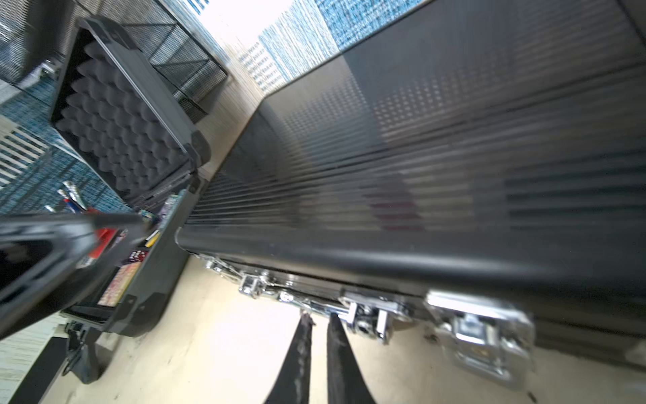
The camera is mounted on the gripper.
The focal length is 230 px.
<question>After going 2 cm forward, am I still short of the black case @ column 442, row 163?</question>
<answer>yes</answer>
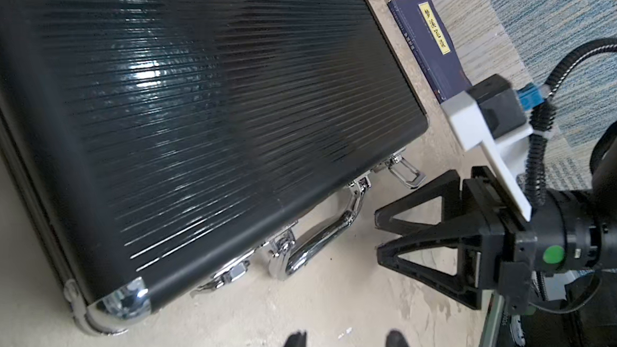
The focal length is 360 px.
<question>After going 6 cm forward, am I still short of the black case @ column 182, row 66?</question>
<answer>yes</answer>
